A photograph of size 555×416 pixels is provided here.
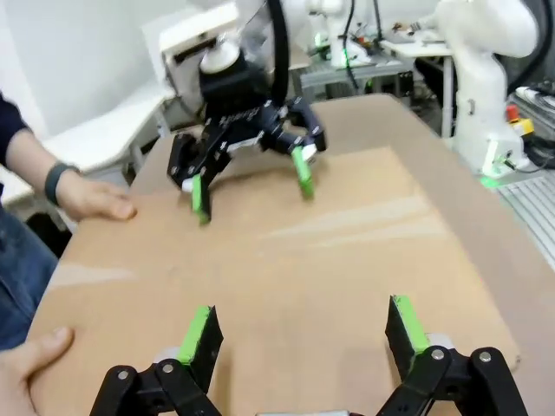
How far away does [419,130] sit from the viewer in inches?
21.32

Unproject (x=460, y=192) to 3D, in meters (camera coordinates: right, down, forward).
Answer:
(0.253, -0.027, 0.385)

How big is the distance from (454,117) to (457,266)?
75.51 inches

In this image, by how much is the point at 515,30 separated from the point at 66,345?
71.0 cm

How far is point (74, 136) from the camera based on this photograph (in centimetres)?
103.8

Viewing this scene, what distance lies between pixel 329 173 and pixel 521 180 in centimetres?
57.9

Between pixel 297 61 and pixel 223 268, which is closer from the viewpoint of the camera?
pixel 223 268

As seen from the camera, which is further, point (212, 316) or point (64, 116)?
point (64, 116)

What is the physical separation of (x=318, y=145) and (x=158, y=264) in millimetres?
170

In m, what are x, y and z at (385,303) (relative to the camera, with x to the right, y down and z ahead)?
(0.065, 0.055, 0.178)

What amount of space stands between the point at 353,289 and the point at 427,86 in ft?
7.035

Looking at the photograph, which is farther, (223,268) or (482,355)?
(223,268)

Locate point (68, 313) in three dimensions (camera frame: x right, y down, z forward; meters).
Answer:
(-0.169, 0.081, 0.206)

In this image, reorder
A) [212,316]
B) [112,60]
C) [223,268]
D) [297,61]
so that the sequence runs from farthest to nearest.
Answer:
[112,60], [297,61], [223,268], [212,316]

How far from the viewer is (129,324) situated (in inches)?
7.58

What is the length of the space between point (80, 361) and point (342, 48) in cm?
159.3

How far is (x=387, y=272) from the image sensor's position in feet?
0.642

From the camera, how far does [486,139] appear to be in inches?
21.85

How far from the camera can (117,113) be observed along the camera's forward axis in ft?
3.653

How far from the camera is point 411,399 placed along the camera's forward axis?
0.073 meters

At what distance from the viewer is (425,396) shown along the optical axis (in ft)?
0.242

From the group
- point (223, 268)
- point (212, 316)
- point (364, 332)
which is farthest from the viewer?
point (223, 268)

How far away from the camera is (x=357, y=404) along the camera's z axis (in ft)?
0.438
